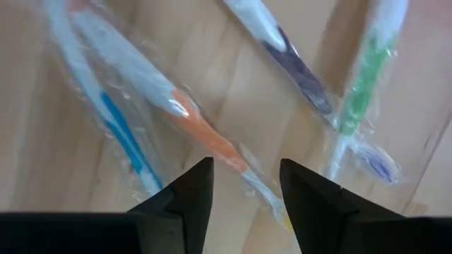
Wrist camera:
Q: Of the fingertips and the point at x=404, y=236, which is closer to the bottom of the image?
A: the point at x=404, y=236
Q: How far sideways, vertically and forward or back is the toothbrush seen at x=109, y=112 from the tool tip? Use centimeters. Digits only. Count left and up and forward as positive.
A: [+6.7, +2.4, +1.0]
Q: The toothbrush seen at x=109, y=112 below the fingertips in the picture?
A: no
